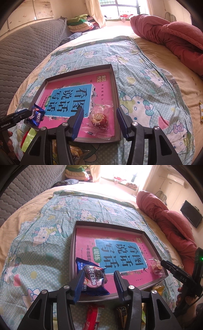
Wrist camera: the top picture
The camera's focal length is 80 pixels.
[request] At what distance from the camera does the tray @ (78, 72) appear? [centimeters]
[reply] 27.5cm or so.
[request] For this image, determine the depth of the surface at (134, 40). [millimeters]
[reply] 478mm from the camera.
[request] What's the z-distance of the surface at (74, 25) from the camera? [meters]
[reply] 1.240m from the camera.
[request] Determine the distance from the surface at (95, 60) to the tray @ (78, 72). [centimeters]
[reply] Around 12.3cm, point to point.
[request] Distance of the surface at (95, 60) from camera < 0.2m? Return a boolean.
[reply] false
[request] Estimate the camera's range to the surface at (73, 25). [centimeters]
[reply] 123.3cm, roughly.
